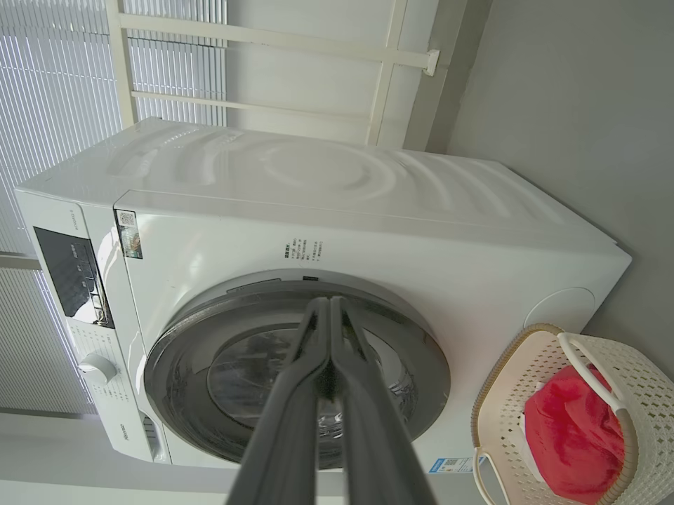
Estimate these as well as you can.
Along the camera's viewing axis, pixel (594,196) is 65.1 cm out.
Looking through the camera, pixel (624,130) is about 60.8 cm away.
Between pixel (572,466) and pixel (644,38), the one that comes first in depth is pixel (572,466).
The estimated depth of pixel (414,252) from the camera is 45.8 cm.
The range from the camera to pixel (565,415) is 45.6 cm.
